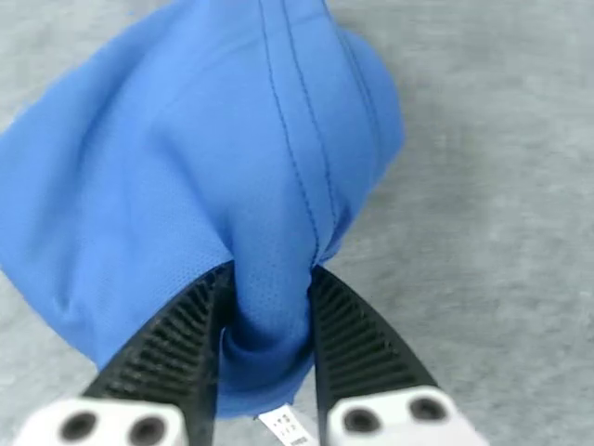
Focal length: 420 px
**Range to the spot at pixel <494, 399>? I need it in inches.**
8.1 in

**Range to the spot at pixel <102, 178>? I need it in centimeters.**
15.9 cm

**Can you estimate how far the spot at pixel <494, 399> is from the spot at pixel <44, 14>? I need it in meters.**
0.267 m

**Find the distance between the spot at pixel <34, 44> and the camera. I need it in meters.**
0.176 m

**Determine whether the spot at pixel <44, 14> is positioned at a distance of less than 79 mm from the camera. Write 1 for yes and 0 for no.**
0

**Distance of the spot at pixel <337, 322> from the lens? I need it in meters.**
0.104 m

